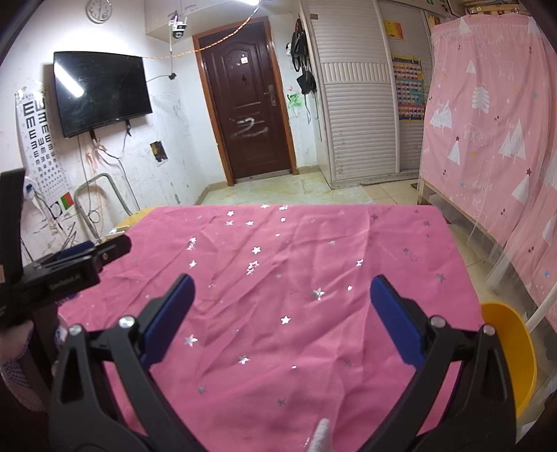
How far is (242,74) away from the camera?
204.0 centimetres

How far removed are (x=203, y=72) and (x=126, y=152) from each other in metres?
1.450

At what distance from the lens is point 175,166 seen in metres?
1.903

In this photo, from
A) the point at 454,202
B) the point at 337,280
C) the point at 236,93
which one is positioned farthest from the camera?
the point at 236,93

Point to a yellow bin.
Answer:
(512, 351)

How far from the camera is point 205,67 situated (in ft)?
6.349

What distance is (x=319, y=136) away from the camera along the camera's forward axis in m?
2.058

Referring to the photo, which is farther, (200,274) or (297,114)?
(297,114)

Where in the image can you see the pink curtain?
[487, 139]

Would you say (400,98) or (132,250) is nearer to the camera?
(132,250)

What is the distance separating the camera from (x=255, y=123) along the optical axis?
2.348 m

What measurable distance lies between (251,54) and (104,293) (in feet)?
8.612

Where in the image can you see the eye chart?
(37, 132)

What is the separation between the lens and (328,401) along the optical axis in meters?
0.100

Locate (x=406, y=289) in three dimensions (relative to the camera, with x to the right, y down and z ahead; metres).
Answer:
(0.118, 0.066, 0.171)

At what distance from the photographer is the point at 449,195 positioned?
111.7cm

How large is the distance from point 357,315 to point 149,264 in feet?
0.941

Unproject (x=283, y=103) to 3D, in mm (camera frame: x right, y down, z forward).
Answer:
(13, -1323, 2186)

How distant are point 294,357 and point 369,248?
0.147 m

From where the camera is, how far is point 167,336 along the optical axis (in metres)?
0.073
